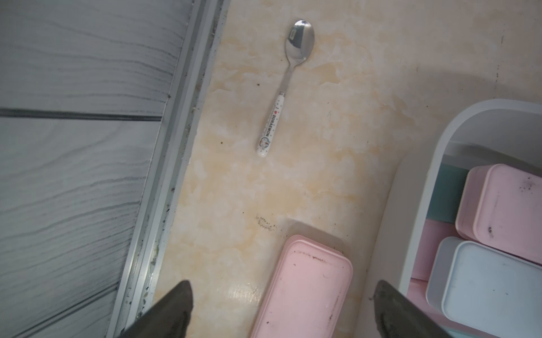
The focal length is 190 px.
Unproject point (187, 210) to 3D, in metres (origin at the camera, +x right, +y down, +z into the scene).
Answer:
(-0.118, 0.040, 0.249)

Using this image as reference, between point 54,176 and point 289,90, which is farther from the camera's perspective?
point 289,90

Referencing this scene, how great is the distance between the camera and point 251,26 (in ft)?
0.859

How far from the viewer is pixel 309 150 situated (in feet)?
0.854

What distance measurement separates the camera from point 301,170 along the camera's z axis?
0.259 meters

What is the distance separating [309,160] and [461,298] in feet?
0.747

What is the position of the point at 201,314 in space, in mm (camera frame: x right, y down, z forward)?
(-98, 165, 244)

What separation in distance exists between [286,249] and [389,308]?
16.1 centimetres

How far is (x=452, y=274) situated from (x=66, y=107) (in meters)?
0.423

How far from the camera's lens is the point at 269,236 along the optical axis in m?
0.253

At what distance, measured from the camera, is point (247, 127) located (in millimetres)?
257

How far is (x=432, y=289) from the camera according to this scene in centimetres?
22.9

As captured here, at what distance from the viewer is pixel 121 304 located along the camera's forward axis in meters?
0.269

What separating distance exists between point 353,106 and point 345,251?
190mm

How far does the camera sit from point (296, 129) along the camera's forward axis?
0.260m

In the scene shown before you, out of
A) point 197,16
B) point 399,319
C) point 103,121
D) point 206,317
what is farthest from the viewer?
point 197,16

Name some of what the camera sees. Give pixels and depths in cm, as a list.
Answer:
- white handle (282, 97): 25.4 cm

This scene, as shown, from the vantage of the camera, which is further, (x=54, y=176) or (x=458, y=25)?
(x=458, y=25)
